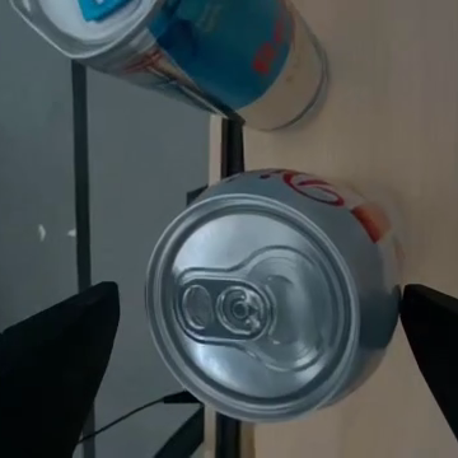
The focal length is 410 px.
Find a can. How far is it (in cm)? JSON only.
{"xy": [274, 271], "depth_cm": 9.1}
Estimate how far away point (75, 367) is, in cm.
8.1
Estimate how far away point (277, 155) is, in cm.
20.6
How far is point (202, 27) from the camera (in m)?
0.097
